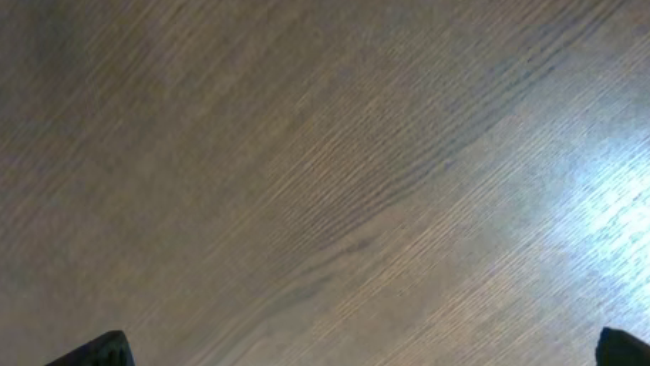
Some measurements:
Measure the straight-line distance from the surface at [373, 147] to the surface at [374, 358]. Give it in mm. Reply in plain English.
Straight-line distance, the surface at [373, 147] to the surface at [374, 358]: 152 mm.
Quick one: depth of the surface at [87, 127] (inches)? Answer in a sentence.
In this image, the depth of the surface at [87, 127] is roughly 12.1 in.
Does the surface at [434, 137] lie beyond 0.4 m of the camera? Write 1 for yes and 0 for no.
0
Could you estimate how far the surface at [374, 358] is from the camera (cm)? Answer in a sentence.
The surface at [374, 358] lies at roughly 32.7 cm from the camera.
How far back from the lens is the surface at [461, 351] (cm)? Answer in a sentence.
In camera coordinates, the surface at [461, 351] has a depth of 32.0 cm.
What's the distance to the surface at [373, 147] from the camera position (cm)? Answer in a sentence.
The estimated depth of the surface at [373, 147] from the camera is 29.3 cm.
